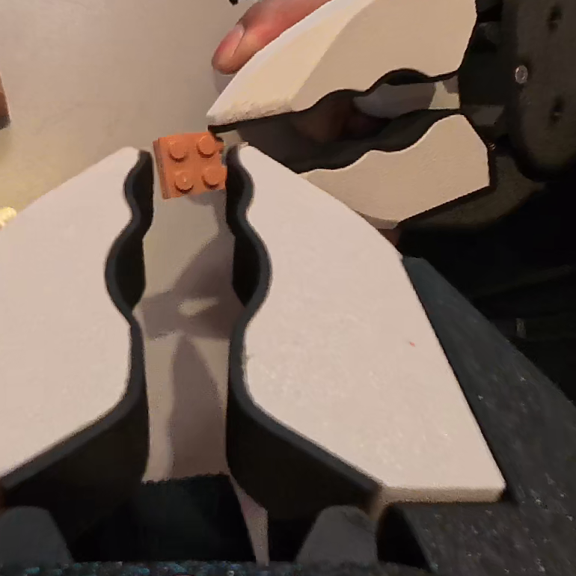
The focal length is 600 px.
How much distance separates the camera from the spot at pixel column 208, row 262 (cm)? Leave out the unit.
26.7

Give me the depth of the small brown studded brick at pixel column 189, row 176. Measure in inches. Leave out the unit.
5.8

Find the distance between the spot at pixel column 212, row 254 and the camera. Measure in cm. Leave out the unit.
26.8

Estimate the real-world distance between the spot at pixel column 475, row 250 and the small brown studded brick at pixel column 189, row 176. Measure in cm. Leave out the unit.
17.2

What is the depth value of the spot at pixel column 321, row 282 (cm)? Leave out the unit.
9.2

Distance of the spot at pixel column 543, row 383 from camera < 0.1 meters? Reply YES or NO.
YES

